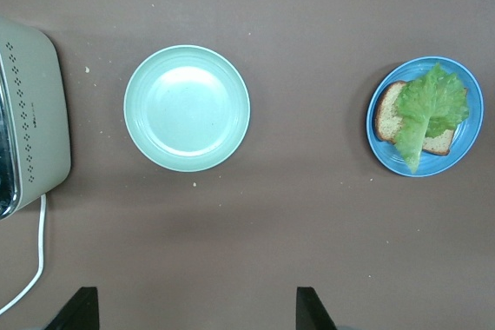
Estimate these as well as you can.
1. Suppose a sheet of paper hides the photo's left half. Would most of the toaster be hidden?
Yes
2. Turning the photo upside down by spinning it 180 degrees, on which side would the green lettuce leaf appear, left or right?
Left
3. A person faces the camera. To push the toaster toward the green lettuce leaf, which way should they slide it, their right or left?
Left
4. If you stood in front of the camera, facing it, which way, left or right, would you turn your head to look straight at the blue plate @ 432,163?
Left
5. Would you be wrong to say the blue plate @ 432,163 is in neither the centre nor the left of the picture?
No
